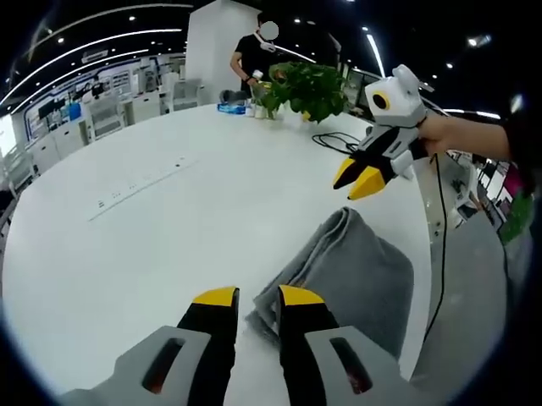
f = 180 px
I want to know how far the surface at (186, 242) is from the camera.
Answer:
23.4cm
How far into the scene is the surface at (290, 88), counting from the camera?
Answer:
55.1cm
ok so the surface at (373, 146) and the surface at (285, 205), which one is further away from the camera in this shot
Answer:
the surface at (285, 205)
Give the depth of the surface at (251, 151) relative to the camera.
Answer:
46.9cm
